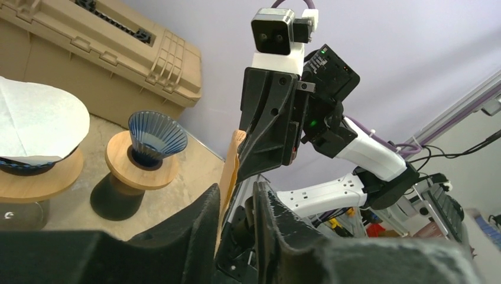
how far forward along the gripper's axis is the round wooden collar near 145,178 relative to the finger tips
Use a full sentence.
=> The gripper's remaining advance to be level with the round wooden collar near 145,178 is 14.5 cm.
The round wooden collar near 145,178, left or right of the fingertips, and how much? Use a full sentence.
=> Taken left-right from the claw, the round wooden collar near 145,178 is located 16.4 cm left.
